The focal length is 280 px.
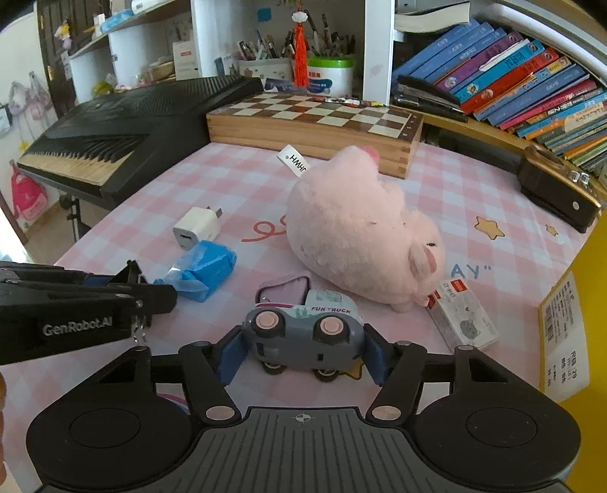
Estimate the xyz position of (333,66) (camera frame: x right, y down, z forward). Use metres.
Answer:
(0.051, -0.357, 0.425)

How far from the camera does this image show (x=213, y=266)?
0.598 feet

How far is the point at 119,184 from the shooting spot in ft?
0.980

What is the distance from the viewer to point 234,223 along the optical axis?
0.810ft

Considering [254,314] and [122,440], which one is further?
[254,314]

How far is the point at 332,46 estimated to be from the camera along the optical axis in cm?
49.4

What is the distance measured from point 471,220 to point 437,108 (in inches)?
9.61

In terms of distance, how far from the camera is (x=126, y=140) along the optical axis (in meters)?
0.398

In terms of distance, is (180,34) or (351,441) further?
(180,34)

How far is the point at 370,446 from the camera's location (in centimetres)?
4.6

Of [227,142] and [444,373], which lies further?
[227,142]

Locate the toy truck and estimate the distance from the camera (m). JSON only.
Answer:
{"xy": [303, 333], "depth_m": 0.113}

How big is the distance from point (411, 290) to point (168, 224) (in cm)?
22.2

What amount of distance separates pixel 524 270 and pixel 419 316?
12.9 centimetres

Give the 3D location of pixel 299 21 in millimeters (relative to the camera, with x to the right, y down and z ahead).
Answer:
(-9, -396, 340)

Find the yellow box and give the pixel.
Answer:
(592, 303)

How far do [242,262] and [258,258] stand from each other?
13 millimetres

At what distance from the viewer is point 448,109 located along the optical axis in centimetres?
37.0

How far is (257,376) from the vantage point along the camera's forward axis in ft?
0.494
